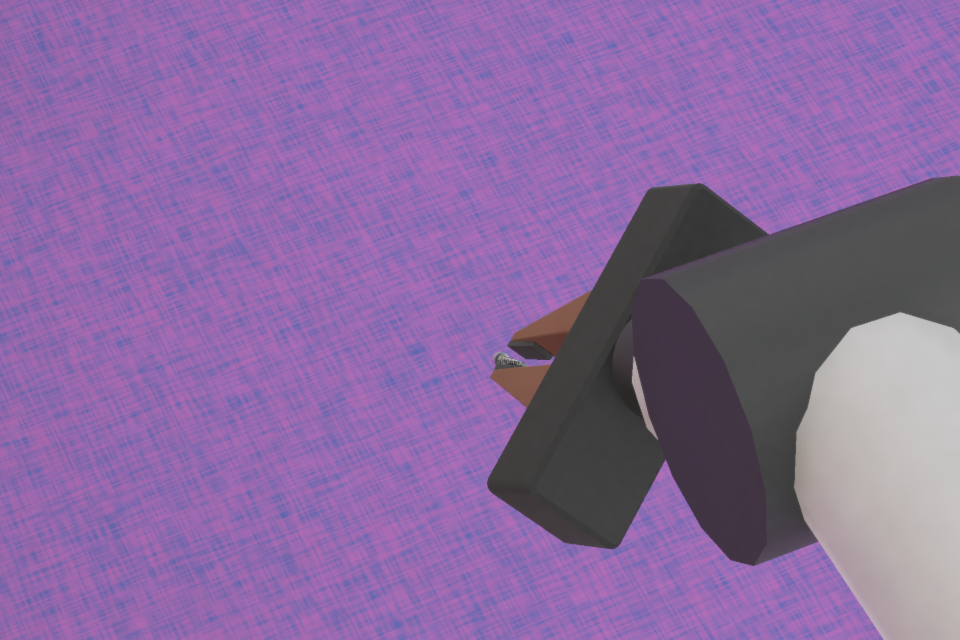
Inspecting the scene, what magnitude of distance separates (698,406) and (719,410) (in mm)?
19

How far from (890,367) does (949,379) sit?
0.018 meters

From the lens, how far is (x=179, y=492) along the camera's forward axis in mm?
2193

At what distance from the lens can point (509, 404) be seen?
2.244m

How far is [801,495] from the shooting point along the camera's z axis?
0.849 metres

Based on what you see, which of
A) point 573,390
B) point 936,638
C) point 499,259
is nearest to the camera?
point 936,638

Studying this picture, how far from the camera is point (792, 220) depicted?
2354 mm

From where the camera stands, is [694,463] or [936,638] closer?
[936,638]

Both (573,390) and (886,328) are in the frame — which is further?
(573,390)

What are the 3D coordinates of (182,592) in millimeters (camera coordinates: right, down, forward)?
(-222, 203, 2141)

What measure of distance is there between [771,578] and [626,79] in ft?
1.651

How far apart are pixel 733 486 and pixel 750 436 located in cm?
3.5

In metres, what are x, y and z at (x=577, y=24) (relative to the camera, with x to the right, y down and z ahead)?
(0.084, -0.255, 2.481)

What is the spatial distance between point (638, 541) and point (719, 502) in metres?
1.279

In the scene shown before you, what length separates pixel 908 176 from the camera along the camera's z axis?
7.817ft

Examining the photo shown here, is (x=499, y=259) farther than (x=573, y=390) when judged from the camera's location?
Yes

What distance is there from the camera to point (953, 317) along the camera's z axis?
0.864 metres

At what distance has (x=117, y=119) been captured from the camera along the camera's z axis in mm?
2414

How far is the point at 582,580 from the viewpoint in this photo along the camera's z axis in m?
2.149

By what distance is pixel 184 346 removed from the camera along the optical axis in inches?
89.57

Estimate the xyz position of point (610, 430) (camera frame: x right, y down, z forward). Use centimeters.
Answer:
(4.5, 3.8, 99.6)

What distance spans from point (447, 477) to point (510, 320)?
158 mm

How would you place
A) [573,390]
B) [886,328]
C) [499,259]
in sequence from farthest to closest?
[499,259]
[573,390]
[886,328]
